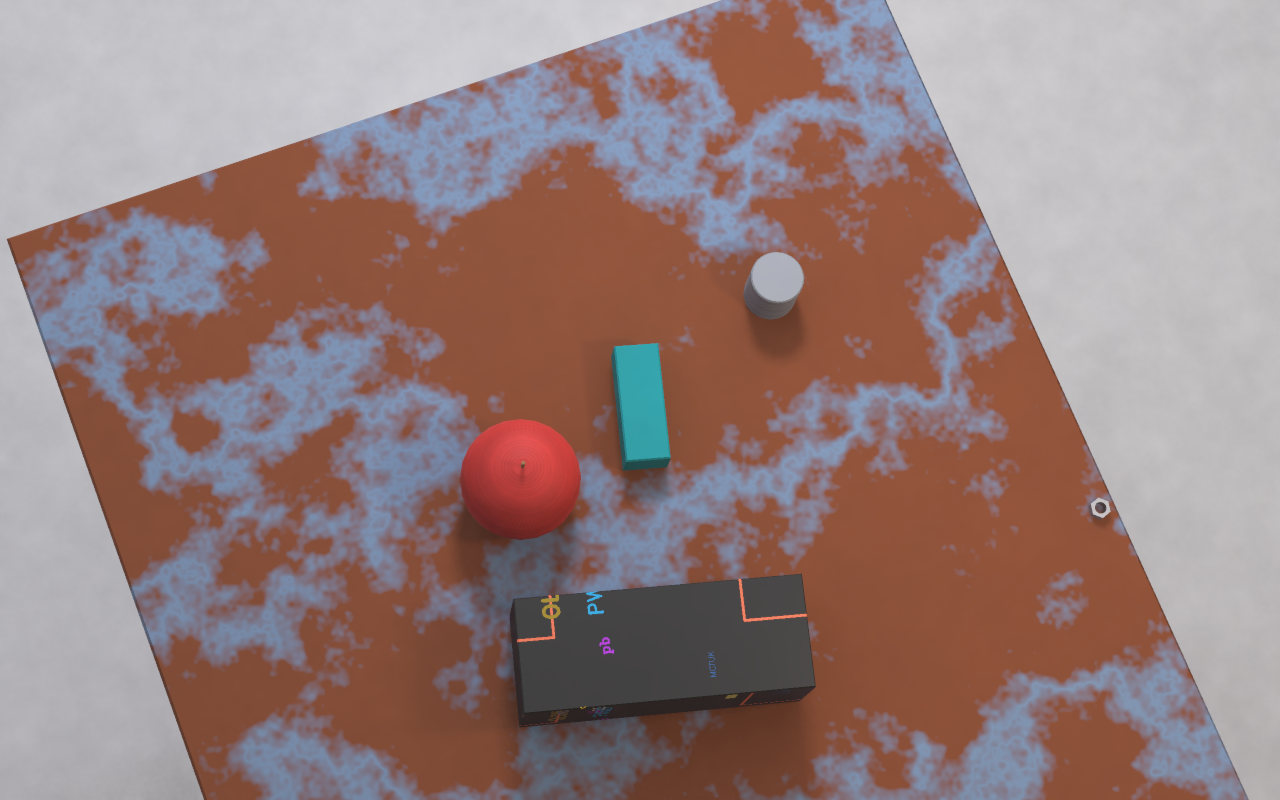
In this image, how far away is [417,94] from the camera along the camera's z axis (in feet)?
7.971

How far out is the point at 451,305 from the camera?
162.4 cm

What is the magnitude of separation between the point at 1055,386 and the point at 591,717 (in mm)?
413

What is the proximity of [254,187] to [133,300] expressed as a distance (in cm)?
11.8

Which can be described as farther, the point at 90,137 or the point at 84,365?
the point at 90,137

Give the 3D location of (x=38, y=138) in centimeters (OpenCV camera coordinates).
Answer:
(-62.2, -27.0, 237.9)

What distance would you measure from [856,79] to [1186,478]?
86.9cm

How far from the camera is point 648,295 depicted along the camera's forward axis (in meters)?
1.639

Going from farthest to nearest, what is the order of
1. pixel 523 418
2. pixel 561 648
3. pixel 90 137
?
1. pixel 90 137
2. pixel 523 418
3. pixel 561 648

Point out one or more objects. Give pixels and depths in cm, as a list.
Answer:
- nut [1104, 506]: 162.5 cm
- block [640, 407]: 158.8 cm

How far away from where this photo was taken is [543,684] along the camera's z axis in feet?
4.886

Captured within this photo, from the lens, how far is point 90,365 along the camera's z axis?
158.9 centimetres

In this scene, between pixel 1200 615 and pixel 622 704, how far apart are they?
1.047 m

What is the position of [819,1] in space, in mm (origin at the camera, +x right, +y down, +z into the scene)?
(134, -297, 1712)

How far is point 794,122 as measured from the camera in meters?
1.684

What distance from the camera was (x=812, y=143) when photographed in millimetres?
1681

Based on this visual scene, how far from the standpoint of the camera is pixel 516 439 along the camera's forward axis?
60.20 inches

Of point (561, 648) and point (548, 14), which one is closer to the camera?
point (561, 648)
